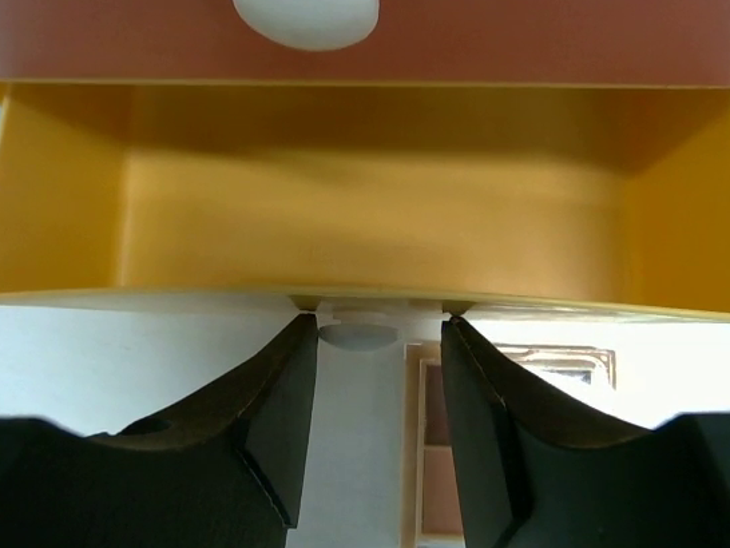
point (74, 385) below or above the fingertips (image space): below
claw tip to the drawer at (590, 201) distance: 8.8 cm
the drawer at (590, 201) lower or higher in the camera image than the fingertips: higher
